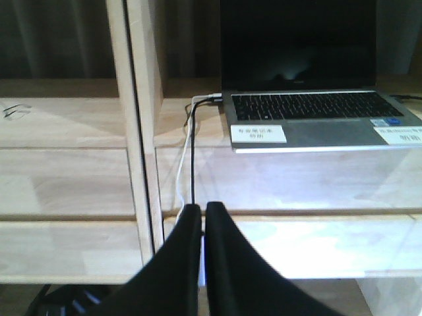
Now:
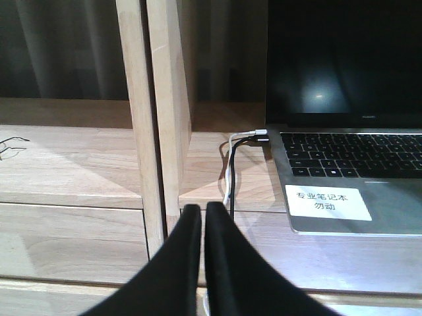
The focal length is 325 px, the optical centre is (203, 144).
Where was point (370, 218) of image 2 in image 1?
[286, 141]
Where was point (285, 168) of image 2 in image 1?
[232, 116]
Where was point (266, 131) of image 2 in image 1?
[220, 94]
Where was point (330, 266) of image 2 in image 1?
[267, 188]
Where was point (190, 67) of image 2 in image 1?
[160, 45]
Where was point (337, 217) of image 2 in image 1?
[263, 142]
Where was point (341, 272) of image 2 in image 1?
[276, 192]
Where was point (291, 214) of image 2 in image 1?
[233, 141]
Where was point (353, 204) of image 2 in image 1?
[276, 134]
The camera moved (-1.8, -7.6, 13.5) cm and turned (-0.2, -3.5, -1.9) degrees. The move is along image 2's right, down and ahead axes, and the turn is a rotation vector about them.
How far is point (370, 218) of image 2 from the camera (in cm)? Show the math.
Same point in image 1: (286, 141)
Lens distortion: small
With the camera's turn undone = (286, 141) rotated by (0.2, 3.5, 1.9) degrees = (308, 143)
Parallax in y = 143 - 218 = -75 px
Pixels from centre = 143 - 144 = -1 px
Depth = (focal length * move down - pixels from centre * move ahead) / parallax = (325 * (-7.6) - (-1) * 13.5) / (-75) = (-2470 - (-13.5)) / (-75) = -2456.5 / (-75) = 32.8 cm
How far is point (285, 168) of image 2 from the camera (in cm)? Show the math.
Same point in image 1: (232, 116)
Lens distortion: small
With the camera's turn undone = (232, 116) rotated by (0.2, 3.5, 1.9) degrees = (253, 116)
Parallax in y = 116 - 168 = -52 px
Pixels from centre = 116 - 144 = -28 px
Depth = (focal length * move down - pixels from centre * move ahead) / parallax = (325 * (-7.6) - (-28) * 13.5) / (-52) = (-2470 - (-378)) / (-52) = -2092 / (-52) = 40.2 cm
